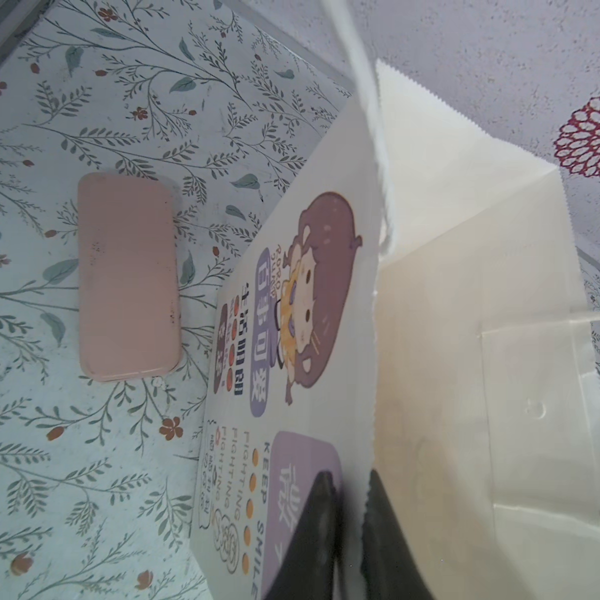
> For alignment with the tall cream paper bag located at (470, 311), is a rightward move of the end effector required?
yes
> Checking: how far is the tall cream paper bag located at (470, 311) from my camera right now?
18.7 centimeters.
